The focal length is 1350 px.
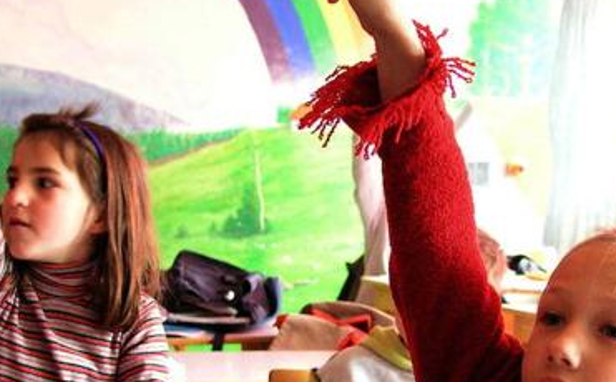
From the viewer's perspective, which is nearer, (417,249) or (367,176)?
(417,249)

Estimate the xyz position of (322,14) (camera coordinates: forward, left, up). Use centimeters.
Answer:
(686, -8, 90)

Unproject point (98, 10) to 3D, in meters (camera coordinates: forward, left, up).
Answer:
(6.58, 1.02, 0.88)

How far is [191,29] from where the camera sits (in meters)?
6.75

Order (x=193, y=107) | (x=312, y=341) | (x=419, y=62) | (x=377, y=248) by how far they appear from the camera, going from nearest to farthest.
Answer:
(x=419, y=62)
(x=312, y=341)
(x=377, y=248)
(x=193, y=107)

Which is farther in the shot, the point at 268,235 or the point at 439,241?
the point at 268,235

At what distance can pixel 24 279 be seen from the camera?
2.05 meters

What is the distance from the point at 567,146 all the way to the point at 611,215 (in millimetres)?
445

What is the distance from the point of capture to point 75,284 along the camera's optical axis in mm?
2053

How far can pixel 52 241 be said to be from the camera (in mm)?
2043

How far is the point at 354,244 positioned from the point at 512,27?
4.85 feet

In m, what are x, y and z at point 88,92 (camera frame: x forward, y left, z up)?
(6.54, 1.07, 0.48)

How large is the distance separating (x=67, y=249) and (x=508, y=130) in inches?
214

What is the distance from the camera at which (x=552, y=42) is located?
24.0ft

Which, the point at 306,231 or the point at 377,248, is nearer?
the point at 377,248

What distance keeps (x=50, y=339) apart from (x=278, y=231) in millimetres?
4832

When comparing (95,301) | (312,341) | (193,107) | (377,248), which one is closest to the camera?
(95,301)

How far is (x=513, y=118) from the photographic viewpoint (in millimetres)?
7291

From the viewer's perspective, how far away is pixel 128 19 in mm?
6638

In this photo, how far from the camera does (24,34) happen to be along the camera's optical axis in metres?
6.44

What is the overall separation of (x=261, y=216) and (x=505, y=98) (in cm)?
152

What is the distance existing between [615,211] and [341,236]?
1.44m

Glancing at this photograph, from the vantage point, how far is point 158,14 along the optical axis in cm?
670
